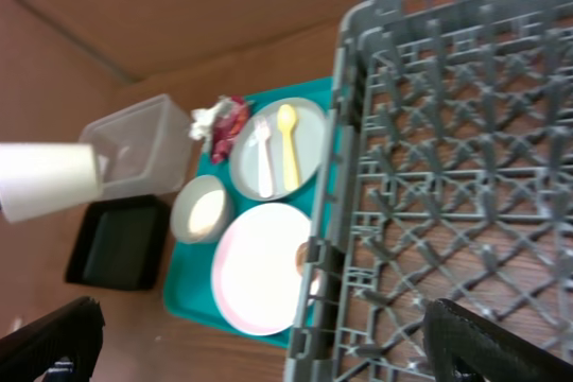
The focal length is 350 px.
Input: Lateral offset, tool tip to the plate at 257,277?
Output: 0.010 metres left
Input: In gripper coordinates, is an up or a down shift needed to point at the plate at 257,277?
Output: down
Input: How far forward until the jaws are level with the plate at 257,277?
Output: 0.338 metres
